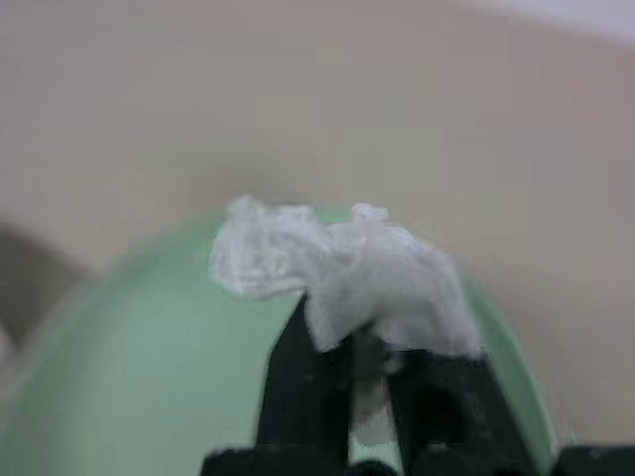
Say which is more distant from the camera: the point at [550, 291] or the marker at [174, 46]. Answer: Not found
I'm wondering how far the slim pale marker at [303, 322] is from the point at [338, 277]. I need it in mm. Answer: Can't see any slim pale marker
Work out how far the crumpled white tissue at [332, 262] is from the camera's viewpoint. I need it in mm. Answer: 74
Estimate depth: the point at [385, 40]. I need it in mm. Answer: 336
